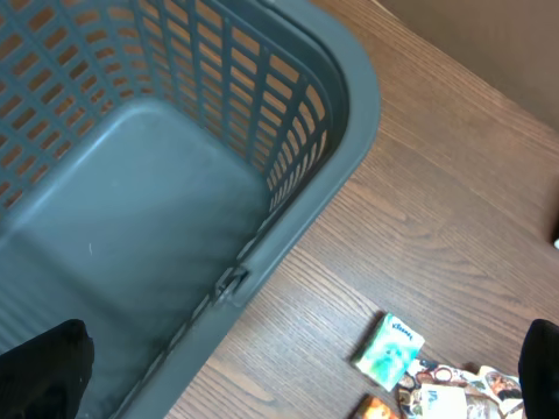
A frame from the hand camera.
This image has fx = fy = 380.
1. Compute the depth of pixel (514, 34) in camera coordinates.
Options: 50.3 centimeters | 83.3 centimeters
50.3 centimeters
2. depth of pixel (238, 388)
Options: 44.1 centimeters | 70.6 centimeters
44.1 centimeters
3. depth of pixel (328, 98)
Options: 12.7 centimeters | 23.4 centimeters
23.4 centimeters
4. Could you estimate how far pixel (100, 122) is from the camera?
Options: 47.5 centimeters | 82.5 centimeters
47.5 centimeters
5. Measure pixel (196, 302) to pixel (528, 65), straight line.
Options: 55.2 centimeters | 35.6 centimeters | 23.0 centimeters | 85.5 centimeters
55.2 centimeters
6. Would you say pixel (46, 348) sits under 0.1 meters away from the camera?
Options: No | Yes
Yes
